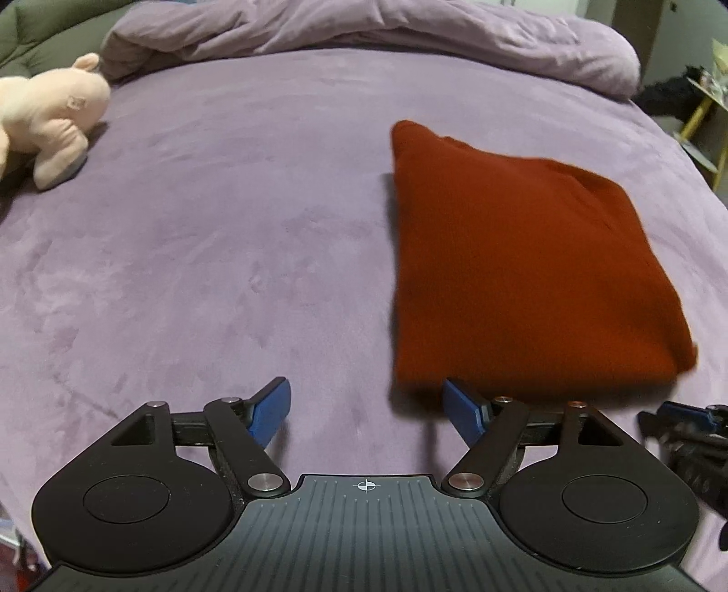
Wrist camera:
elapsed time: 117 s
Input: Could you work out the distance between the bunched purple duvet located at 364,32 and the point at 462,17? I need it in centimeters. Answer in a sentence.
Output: I get 24.7cm.
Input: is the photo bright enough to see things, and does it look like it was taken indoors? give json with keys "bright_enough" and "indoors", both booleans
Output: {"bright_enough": true, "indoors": true}
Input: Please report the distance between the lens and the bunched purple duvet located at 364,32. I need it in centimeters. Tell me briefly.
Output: Depth: 65.5cm.
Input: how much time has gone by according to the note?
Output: 117 seconds
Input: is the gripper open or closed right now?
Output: the gripper is open, with a clear gap between its two fingers.
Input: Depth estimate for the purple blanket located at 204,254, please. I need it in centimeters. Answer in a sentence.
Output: Its depth is about 25.9cm.
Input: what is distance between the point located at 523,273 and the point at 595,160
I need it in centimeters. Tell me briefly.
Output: Around 36.1cm, point to point.
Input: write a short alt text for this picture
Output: a black two-fingered gripper with blue pads reaches over a lilac bed where a rust-coloured piece of fabric lies, with a plush toy off to the left.
